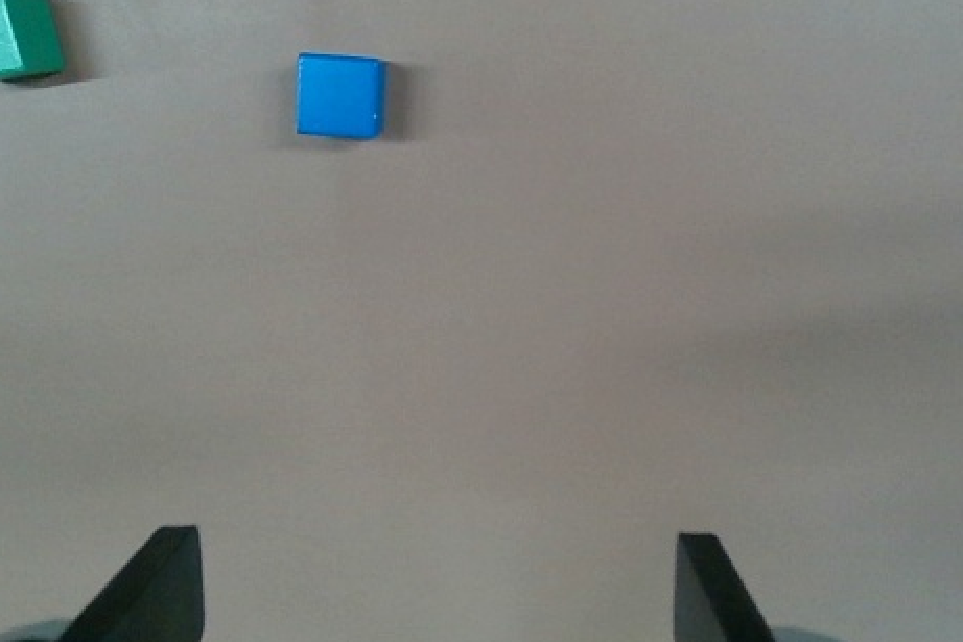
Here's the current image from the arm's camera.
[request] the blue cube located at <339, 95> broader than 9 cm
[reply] Nope.
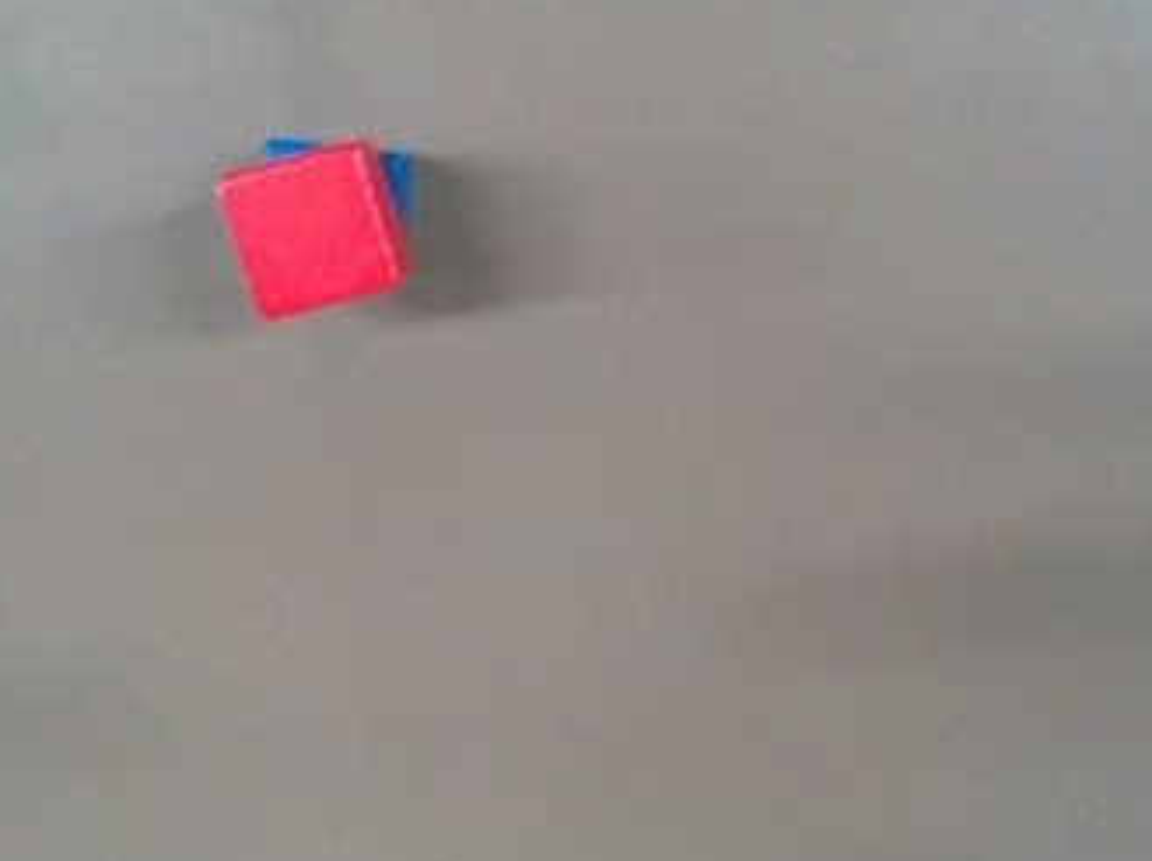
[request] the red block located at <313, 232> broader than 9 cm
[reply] Nope.
